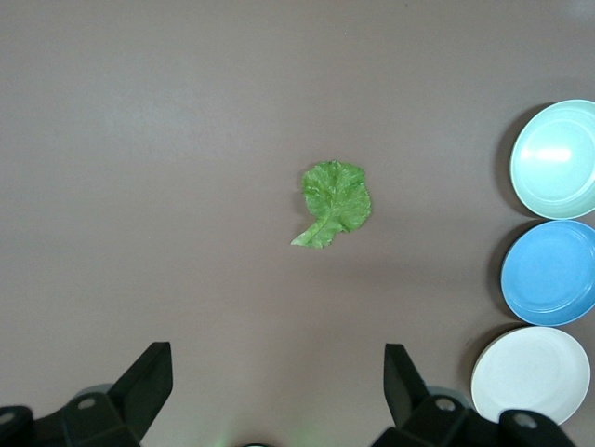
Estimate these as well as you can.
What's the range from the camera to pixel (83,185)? Around 0.610 m
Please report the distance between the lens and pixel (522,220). Around 0.643 m
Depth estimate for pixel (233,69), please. Around 0.583 m
